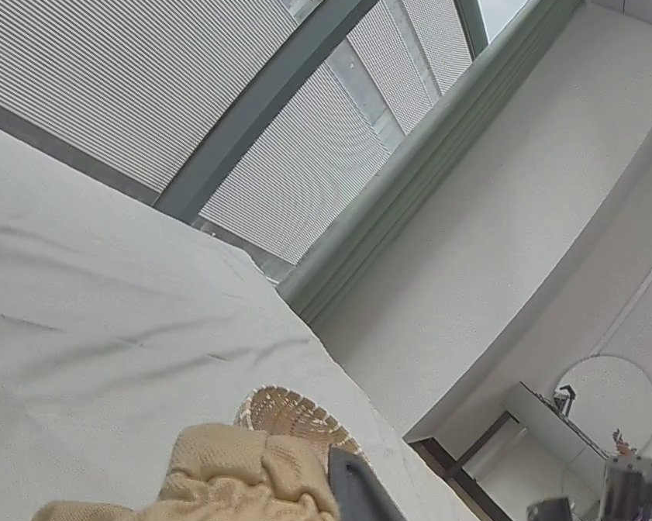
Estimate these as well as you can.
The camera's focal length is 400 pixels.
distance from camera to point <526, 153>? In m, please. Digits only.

2.04

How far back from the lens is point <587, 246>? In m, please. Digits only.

2.20

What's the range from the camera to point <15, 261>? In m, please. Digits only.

0.51

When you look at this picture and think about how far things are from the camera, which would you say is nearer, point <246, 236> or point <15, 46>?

point <15, 46>

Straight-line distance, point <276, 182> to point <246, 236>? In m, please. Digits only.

0.27

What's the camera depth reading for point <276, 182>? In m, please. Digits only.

1.62

